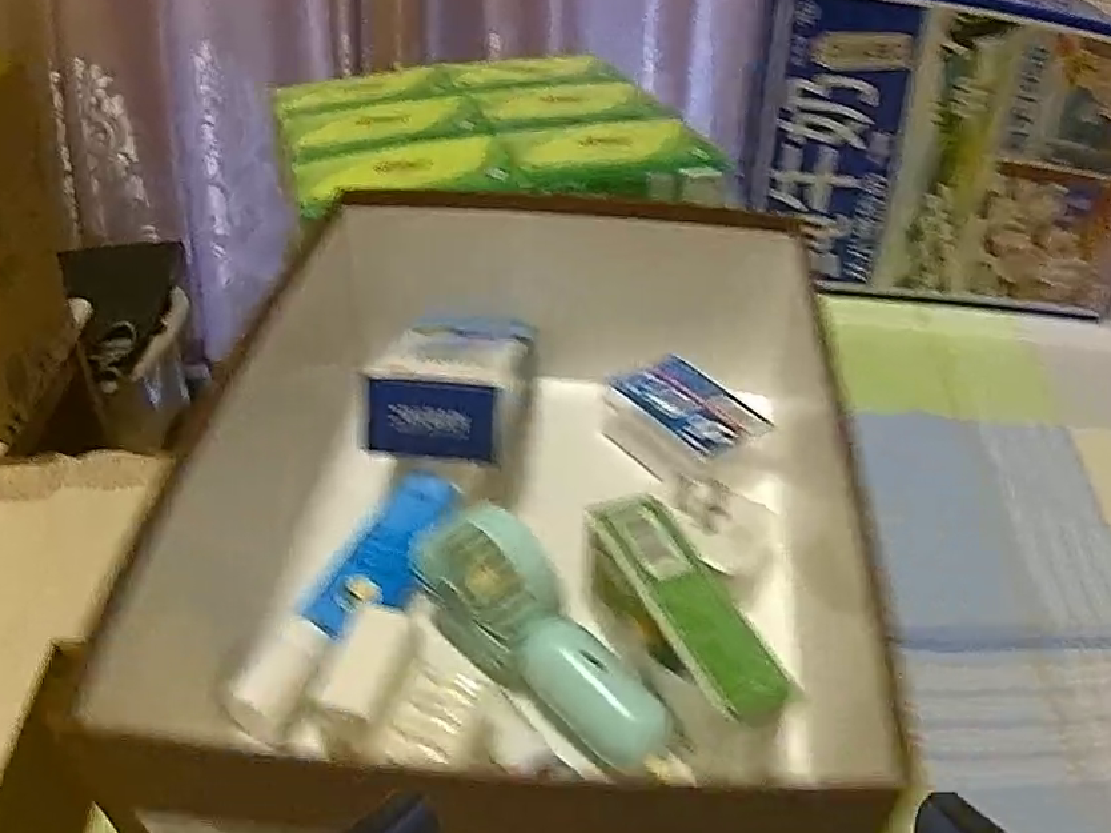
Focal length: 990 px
If you moved each item into the custom-cut foam slot meant for the other, which would drop in easily, the blue milk carton case seen at <957, 132> or the green carton seen at <690, 605>?
the green carton

If you could just squeeze the blue milk carton case seen at <957, 132> through an opening, would the green carton seen at <690, 605> make it through that same opening?
yes

